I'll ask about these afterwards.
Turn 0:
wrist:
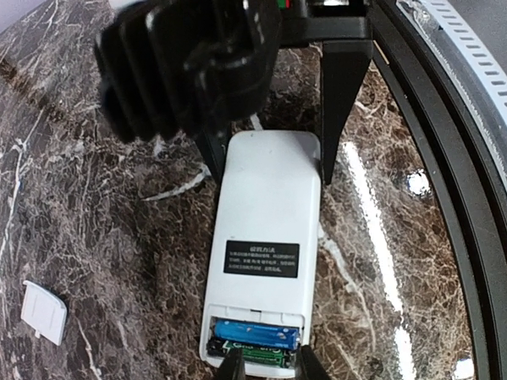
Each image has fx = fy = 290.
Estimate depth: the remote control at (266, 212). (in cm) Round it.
It's 15 cm away.
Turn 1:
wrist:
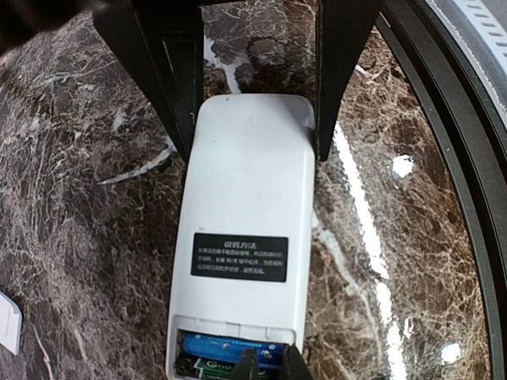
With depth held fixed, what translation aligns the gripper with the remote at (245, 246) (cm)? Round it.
Move the gripper 1 cm to the left and 3 cm up.
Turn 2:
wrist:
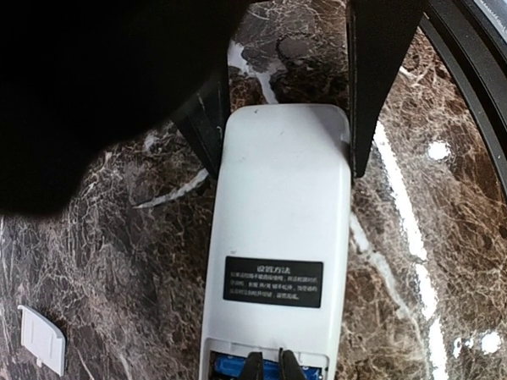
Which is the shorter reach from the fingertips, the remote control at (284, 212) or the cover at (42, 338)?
It would be the remote control.
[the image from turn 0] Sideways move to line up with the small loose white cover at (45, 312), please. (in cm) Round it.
Roughly 16 cm to the left.
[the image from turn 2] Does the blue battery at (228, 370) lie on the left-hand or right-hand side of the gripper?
left
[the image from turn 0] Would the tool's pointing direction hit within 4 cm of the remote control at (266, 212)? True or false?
True
